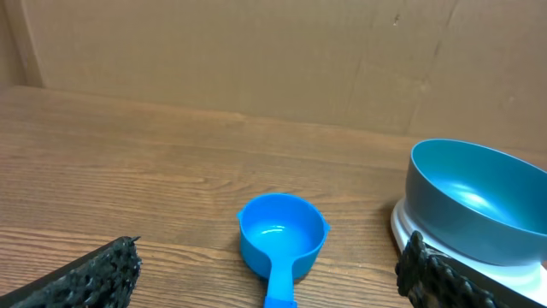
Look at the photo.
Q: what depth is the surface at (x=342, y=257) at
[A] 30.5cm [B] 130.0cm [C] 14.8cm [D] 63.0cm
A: [A] 30.5cm
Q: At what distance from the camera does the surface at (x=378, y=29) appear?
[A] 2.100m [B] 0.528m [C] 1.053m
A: [B] 0.528m
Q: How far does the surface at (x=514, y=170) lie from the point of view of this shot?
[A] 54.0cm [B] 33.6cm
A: [B] 33.6cm
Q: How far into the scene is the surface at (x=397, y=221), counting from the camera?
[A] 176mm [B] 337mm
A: [B] 337mm
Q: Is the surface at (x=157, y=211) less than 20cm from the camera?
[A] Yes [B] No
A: [B] No
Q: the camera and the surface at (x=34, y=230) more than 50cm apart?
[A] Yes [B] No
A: [B] No
